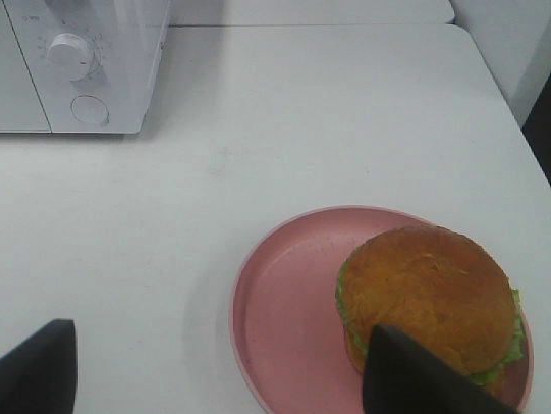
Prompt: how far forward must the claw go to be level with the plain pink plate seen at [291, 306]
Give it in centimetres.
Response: approx. 23.8cm

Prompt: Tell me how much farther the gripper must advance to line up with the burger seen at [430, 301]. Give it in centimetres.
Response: approx. 14.2cm

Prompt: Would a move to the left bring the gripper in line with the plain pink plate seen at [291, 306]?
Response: no

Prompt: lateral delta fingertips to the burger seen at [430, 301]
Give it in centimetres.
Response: right by 11.4cm

